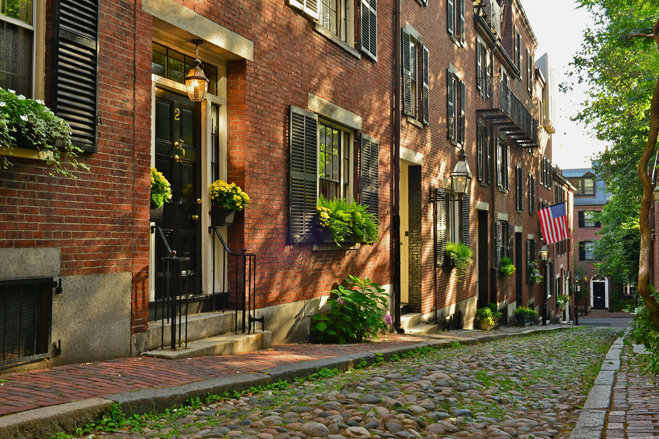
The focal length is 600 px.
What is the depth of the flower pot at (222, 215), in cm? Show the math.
Edges: (211, 215), (234, 215)
True span ≈ 29.2 cm
Span in pixels = 234 - 211 = 23 px
Distance = focal length * true span / span in pixels = 600 * 29.2 / 23 = 761.7 cm
